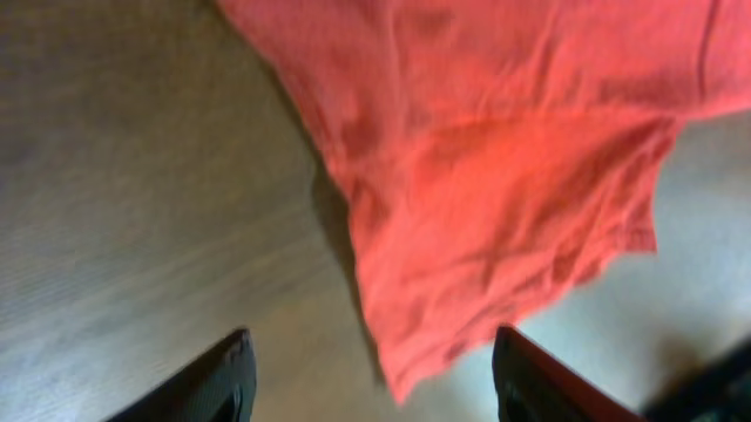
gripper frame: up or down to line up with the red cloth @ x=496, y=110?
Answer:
Up
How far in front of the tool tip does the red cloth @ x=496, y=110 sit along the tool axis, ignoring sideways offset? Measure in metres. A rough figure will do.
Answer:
0.10 metres
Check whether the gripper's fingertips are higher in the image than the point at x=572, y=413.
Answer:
Yes
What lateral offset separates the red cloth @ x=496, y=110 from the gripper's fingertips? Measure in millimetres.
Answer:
Right by 53 millimetres
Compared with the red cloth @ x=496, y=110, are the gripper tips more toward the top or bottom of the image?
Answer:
Bottom
